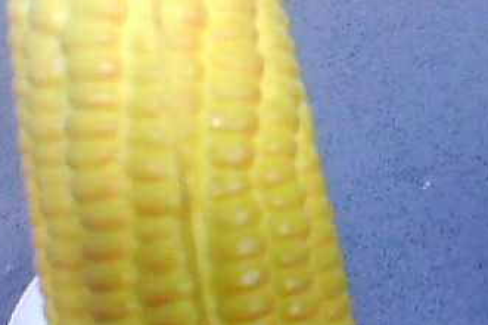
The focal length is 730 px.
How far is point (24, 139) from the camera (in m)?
0.098
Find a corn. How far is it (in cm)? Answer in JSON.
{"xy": [192, 265], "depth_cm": 9.2}
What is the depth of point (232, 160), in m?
0.092
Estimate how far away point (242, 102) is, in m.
0.093
